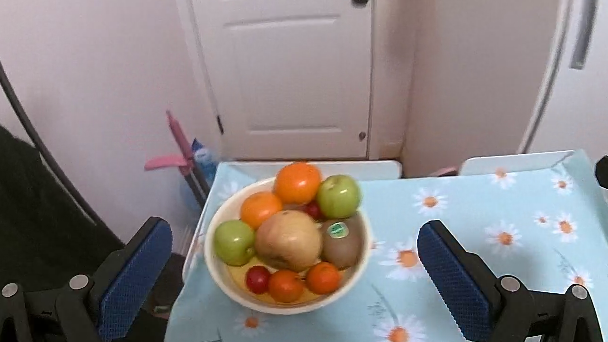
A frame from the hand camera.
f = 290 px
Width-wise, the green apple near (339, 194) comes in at 5.4 centimetres.
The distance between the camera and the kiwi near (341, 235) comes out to 31.5 centimetres.
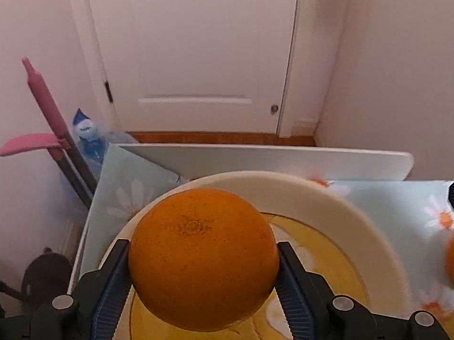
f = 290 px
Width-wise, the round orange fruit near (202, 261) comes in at 5.4 centimetres.
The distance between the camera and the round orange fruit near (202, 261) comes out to 9.2 centimetres.
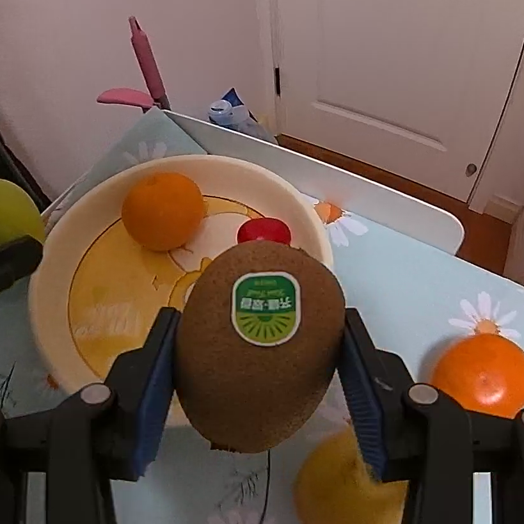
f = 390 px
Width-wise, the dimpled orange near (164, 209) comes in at 5.6 centimetres.
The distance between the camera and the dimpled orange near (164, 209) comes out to 25.2 centimetres.
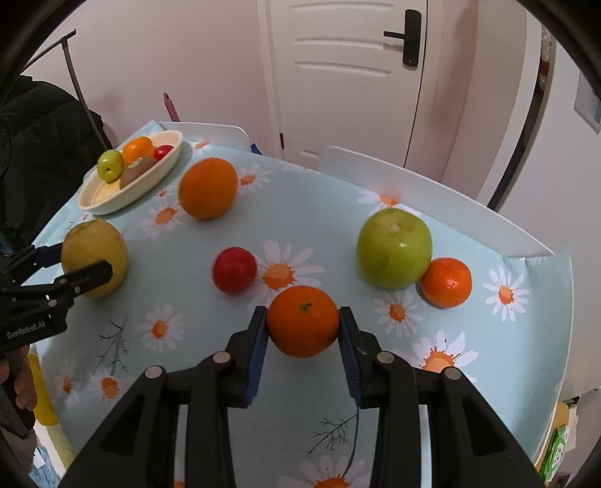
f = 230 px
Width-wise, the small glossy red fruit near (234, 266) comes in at 3.0 centimetres.
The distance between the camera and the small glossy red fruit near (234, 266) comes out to 14.5 centimetres.
